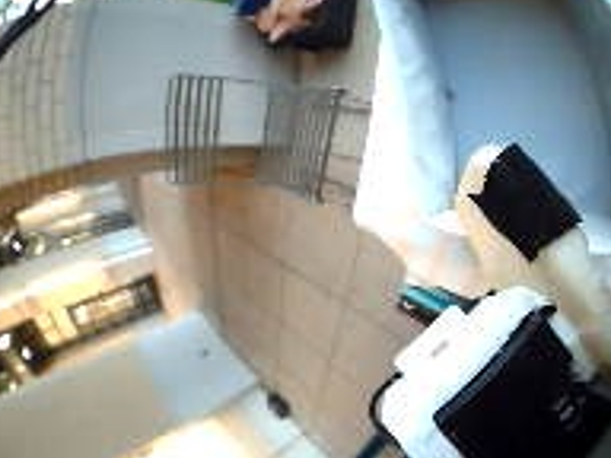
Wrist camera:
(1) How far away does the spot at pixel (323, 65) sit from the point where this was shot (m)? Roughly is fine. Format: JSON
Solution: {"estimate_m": 1.33}
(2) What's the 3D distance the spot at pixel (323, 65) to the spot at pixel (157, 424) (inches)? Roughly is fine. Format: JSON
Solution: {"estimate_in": 152}
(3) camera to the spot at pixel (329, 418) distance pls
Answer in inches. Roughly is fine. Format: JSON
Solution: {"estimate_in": 75}
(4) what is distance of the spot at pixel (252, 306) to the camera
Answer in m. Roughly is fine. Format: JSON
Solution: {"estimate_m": 2.50}
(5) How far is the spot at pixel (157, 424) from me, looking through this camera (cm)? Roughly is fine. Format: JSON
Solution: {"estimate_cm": 202}
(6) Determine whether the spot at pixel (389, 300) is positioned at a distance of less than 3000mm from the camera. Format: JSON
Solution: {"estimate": true}
